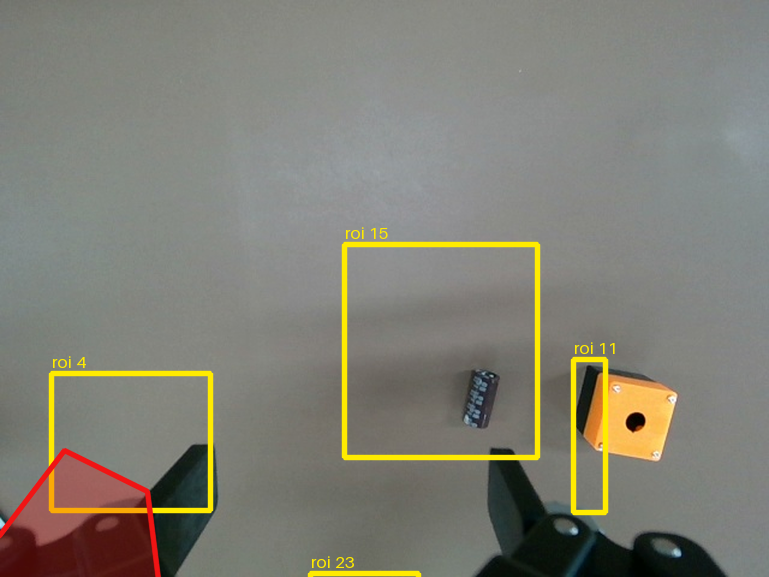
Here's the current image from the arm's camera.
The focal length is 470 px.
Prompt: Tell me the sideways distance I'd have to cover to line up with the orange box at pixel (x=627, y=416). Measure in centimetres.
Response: right 27.6 cm

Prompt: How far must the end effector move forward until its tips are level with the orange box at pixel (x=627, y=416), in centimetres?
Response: approximately 32.6 cm

